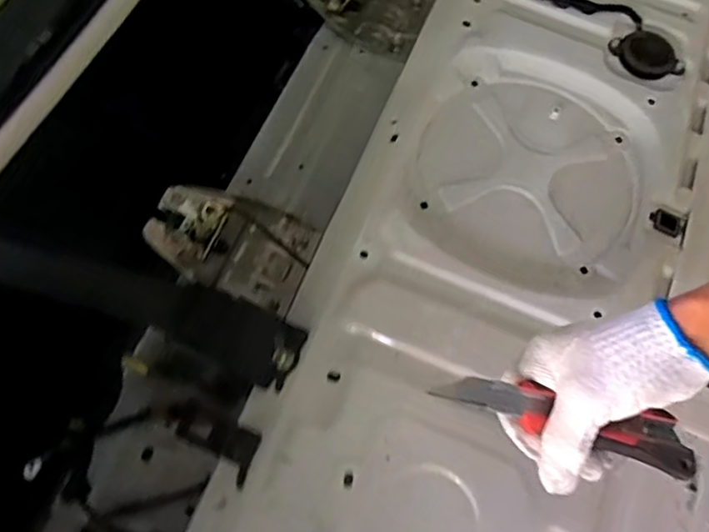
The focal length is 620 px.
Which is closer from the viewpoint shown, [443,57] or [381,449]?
[381,449]

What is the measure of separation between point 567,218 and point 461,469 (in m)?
0.276

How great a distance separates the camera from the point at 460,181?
2.031 feet

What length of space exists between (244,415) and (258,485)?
2.33 inches

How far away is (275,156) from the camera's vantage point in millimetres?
730

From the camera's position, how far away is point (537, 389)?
0.406 metres

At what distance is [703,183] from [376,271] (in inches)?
14.33

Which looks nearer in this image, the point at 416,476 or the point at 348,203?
the point at 416,476

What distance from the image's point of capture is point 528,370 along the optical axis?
0.414 meters

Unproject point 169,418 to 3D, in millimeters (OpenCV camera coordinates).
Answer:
(-181, 149, 614)

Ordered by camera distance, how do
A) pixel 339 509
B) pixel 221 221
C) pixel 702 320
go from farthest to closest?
pixel 221 221 > pixel 339 509 > pixel 702 320

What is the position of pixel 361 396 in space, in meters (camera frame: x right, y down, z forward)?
(0.006, 0.106, 0.507)

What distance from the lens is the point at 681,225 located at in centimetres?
61.9

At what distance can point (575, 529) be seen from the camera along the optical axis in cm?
48.8

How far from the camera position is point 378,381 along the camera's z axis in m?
0.514

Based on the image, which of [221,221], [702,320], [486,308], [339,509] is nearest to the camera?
[702,320]

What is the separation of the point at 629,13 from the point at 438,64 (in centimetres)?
23.6

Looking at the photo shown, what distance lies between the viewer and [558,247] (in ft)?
1.983

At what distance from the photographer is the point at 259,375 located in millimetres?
527

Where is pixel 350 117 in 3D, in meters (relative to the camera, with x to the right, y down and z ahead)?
(-0.005, -0.180, 0.760)

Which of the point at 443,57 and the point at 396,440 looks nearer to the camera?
the point at 396,440

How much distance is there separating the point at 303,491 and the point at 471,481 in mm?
130

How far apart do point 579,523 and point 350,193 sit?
1.140 ft
